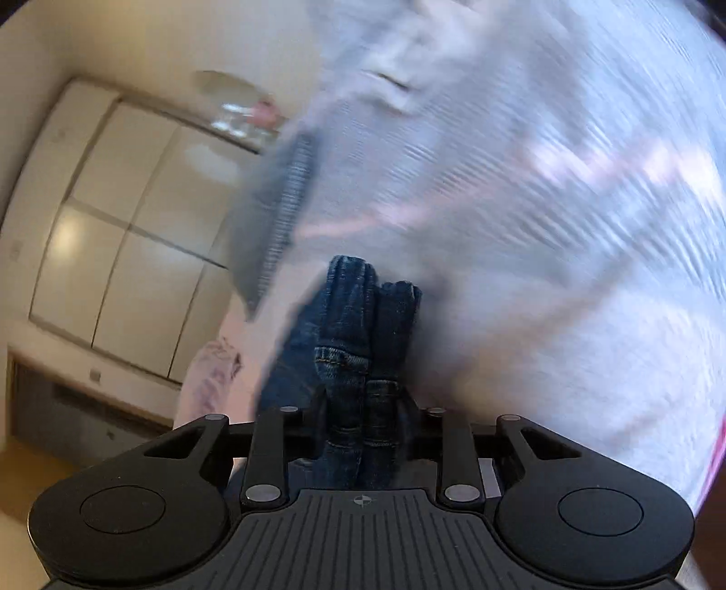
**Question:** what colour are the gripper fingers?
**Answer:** black

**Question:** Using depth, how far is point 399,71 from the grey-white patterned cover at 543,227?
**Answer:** 27.7cm

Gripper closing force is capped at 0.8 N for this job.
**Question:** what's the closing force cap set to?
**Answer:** 0.8 N

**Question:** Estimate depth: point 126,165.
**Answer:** 159.2cm

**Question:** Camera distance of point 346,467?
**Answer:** 12.5cm

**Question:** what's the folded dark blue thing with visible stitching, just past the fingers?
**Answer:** It looks like a piece of denim clothing, probably jeans.

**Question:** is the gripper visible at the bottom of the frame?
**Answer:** yes, it is

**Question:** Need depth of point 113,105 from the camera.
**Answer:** 145.8cm

